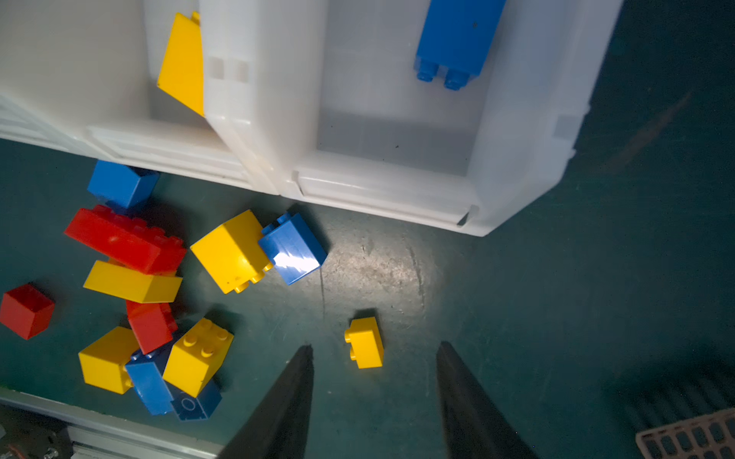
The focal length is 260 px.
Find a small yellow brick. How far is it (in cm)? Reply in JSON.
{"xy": [105, 356], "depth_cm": 21.9}
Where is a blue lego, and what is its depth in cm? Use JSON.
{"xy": [460, 24], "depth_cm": 11.7}
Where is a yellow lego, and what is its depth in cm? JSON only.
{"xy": [200, 349], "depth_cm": 20.6}
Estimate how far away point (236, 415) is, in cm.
26.0
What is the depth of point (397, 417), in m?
0.232
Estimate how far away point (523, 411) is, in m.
0.212
